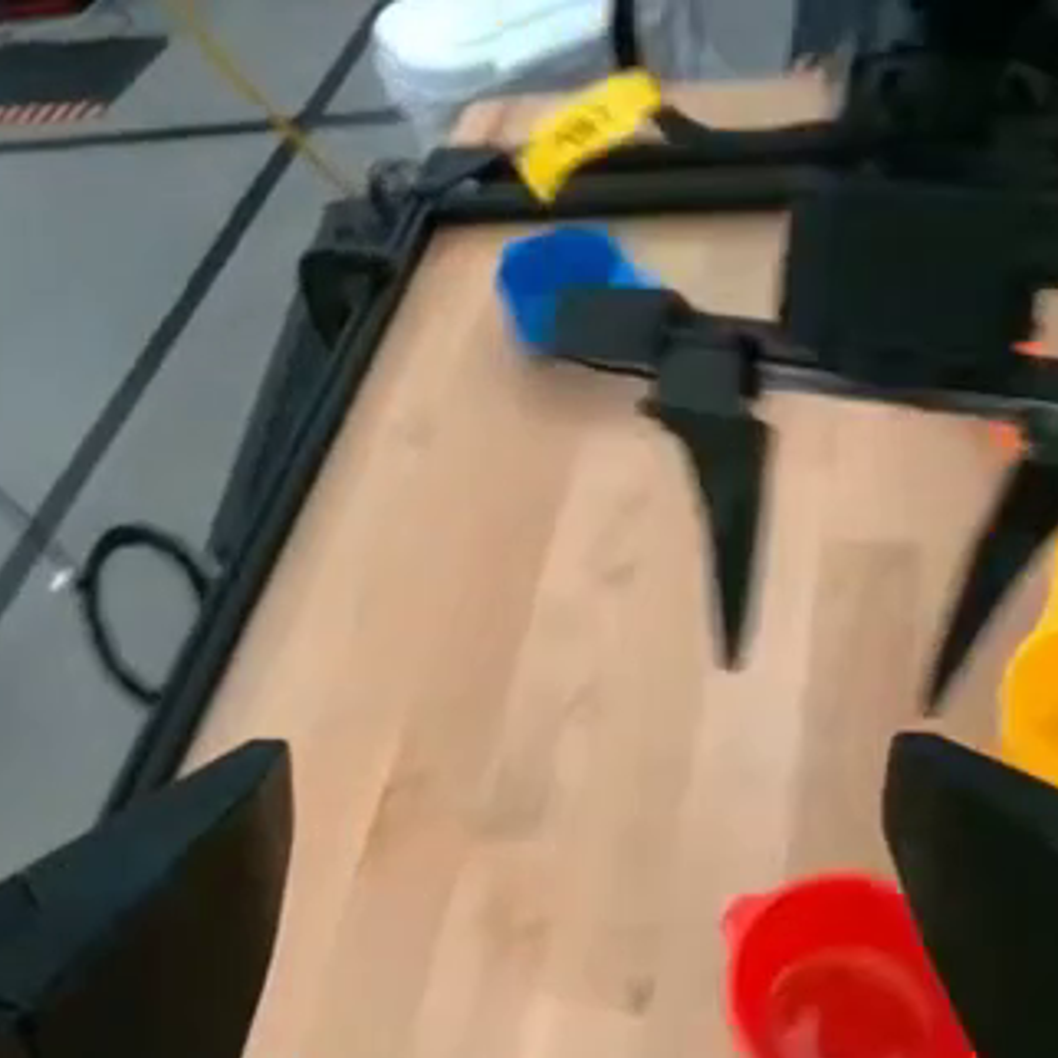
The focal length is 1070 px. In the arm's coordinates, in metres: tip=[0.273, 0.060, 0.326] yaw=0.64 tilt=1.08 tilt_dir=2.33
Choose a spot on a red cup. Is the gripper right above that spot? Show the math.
Red cup: at (849, 1033)
Spot straight below the gripper: below the picture
Error right in the picture ≈ 0.045 m
Error up in the picture ≈ 0.076 m
Picture right, in the arm's axes = (cos(yaw), sin(yaw)) = (cos(0.64), sin(0.64)) = (0.802, 0.597)
Picture up, in the arm's axes = (-sin(yaw), cos(yaw)) = (-0.597, 0.802)
Move = error right × picture right + error up × picture up = 0.045 × (0.802, 0.597) + 0.076 × (-0.597, 0.802) = (-0.009, 0.088) m
Target = tip + move = (0.273, 0.060) + (-0.009, 0.088) = (0.264, 0.148) m
Distance to move = √((-0.009)² + 0.088²) = 0.088 m
Lined up (within 0.02 m)? 0.088 ≥ 0.02, so no
